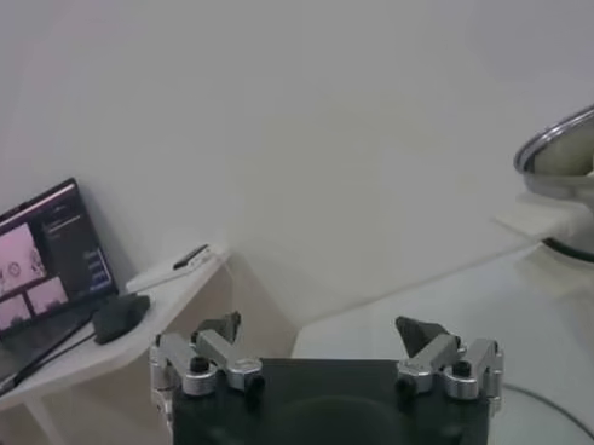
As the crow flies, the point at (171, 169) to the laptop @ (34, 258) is 0.367 m.
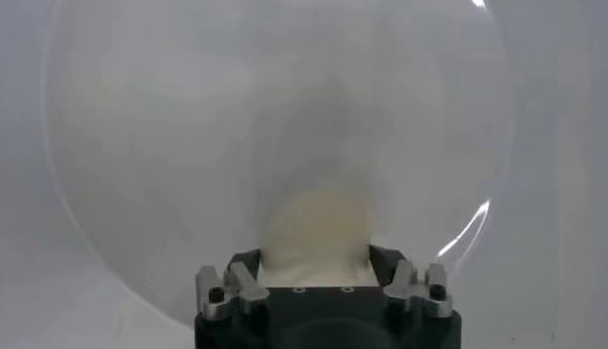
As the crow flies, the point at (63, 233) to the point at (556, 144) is 0.389 m.
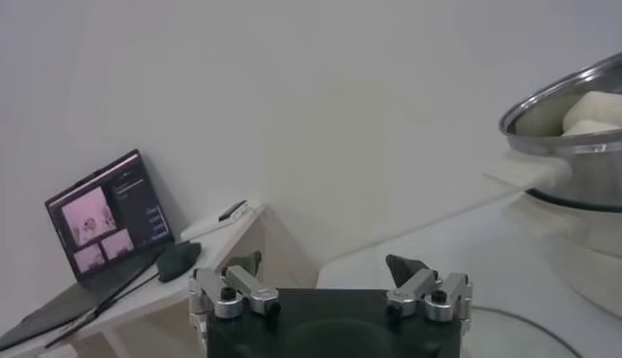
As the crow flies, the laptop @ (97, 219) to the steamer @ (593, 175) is 0.995 m.
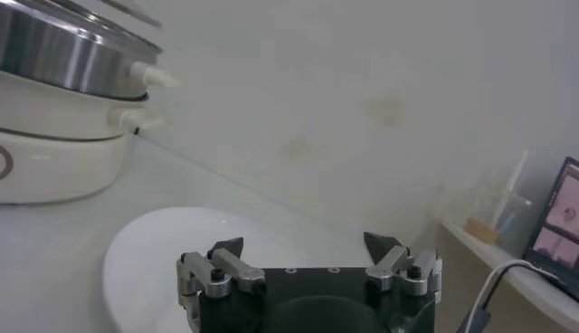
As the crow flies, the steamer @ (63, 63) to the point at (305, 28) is 0.487 m.
